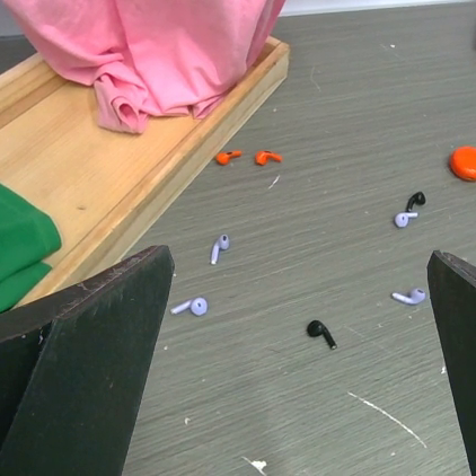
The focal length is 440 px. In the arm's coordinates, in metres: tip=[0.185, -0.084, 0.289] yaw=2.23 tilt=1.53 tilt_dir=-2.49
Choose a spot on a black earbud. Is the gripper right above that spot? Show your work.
Black earbud: at (316, 328)
Going straight down, the gripper lands at: (254, 425)
Error right in the picture ~ 0.052 m
Error up in the picture ~ 0.085 m
Picture right, in the arm's axes = (cos(yaw), sin(yaw)) = (cos(2.23), sin(2.23)) = (-0.612, 0.790)
Picture up, in the arm's axes = (-sin(yaw), cos(yaw)) = (-0.790, -0.612)
Move = error right * picture right + error up * picture up = 0.052 * (-0.612, 0.790) + 0.085 * (-0.790, -0.612) = (-0.099, -0.011) m
New position = tip + move = (0.185, -0.084) + (-0.099, -0.011) = (0.086, -0.095) m
Length of the move = sqrt((-0.099)**2 + (-0.011)**2) = 0.100 m
Lined up (within 0.02 m)? 0.100 >= 0.02, so no
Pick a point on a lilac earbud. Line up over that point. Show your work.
Lilac earbud: at (222, 244)
Going straight down, the gripper lands at: (254, 425)
Error right in the picture ~ -0.045 m
Error up in the picture ~ 0.168 m
Picture right, in the arm's axes = (cos(yaw), sin(yaw)) = (cos(2.23), sin(2.23)) = (-0.612, 0.790)
Picture up, in the arm's axes = (-sin(yaw), cos(yaw)) = (-0.790, -0.612)
Move = error right * picture right + error up * picture up = -0.045 * (-0.612, 0.790) + 0.168 * (-0.790, -0.612) = (-0.105, -0.138) m
New position = tip + move = (0.185, -0.084) + (-0.105, -0.138) = (0.080, -0.222) m
Length of the move = sqrt((-0.105)**2 + (-0.138)**2) = 0.173 m
Lined up to begin with (within 0.02 m)? 0.173 >= 0.02, so no
